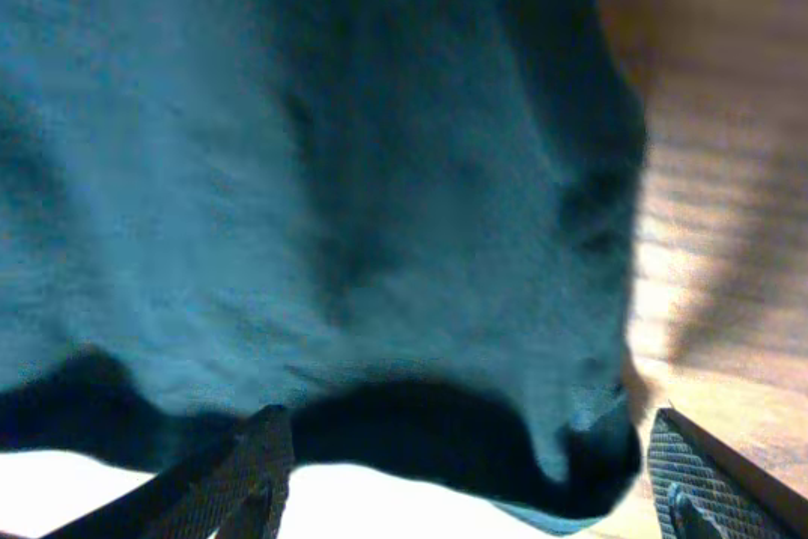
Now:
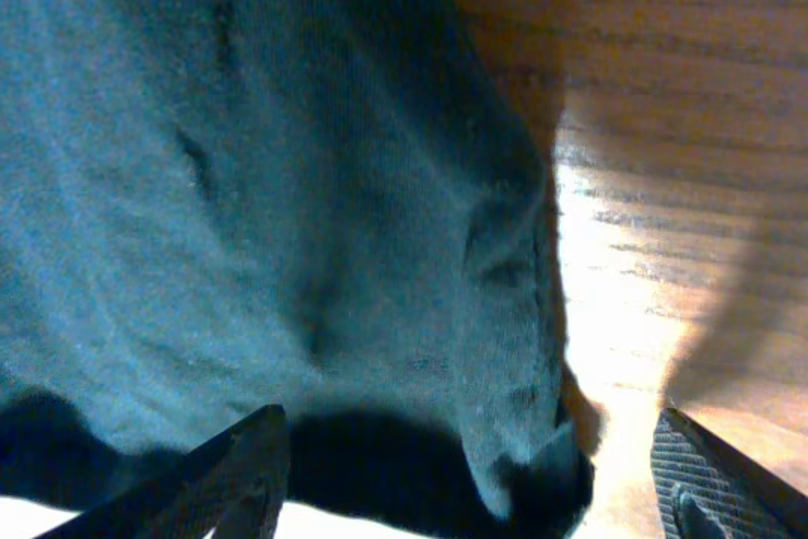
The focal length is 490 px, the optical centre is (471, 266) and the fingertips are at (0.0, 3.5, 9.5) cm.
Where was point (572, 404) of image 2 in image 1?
[627, 375]
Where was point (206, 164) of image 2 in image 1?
[311, 129]
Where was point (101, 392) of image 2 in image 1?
[159, 352]
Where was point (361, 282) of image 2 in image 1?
[437, 251]
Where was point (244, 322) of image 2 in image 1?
[320, 288]
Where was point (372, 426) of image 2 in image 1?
[426, 395]
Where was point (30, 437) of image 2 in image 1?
[78, 396]
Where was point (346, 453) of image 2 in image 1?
[402, 418]
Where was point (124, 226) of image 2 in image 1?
[219, 187]
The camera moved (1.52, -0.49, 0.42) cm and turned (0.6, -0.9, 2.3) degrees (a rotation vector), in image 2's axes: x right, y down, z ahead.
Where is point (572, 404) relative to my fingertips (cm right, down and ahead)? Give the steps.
Match in image 1: (627, 375)
Lens distortion: small
Corrected for the turn = (627, 375) rotated by (-0.6, 0.9, -2.3) degrees = (640, 374)
Shift in x = 640 - 572 = 68 px
Pixels from centre = 640 - 471 = 169 px
Depth = (focal length * move right - pixels from centre * move ahead) / shift = (490 * 1.52 - 169 * 0.42) / 68 = (744.8 - 70.98) / 68 = 673.82 / 68 = 9.9 cm
Right of the camera = (x - centre x) * depth / focal length = (572 - 471) * 9.9 / 490 = 2.0 cm
Down from the camera = (y - centre y) * depth / focal length = (404 - 266) * 9.9 / 490 = 2.8 cm
Offset = (right, down, depth) - fingertips = (2.0, 2.8, 9.9) - (0.0, 3.5, 9.5) = (2.0, -0.7, 0.4) cm
Between the fingers? maybe
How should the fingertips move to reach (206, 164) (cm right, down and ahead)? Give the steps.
Match in image 1: (311, 129)
Lens distortion: small
Corrected for the turn = (311, 129) rotated by (-0.6, 0.9, -2.3) degrees = (315, 142)
Shift in x = 315 - 206 = 109 px
Pixels from centre = 315 - 471 = -156 px
Depth = (focal length * move right - pixels from centre * move ahead) / shift = (490 * 1.52 - (-156) * 0.42) / 109 = (744.8 - (-65.52)) / 109 = 810.32 / 109 = 7.4 cm
Right of the camera = (x - centre x) * depth / focal length = (206 - 471) * 7.4 / 490 = -4.0 cm
Down from the camera = (y - centre y) * depth / focal length = (164 - 266) * 7.4 / 490 = -1.5 cm
Offset = (right, down, depth) - fingertips = (-4.0, -1.5, 7.4) - (0.0, 3.5, 9.5) = (-4.0, -5.0, -2.1) cm
Between the fingers? no
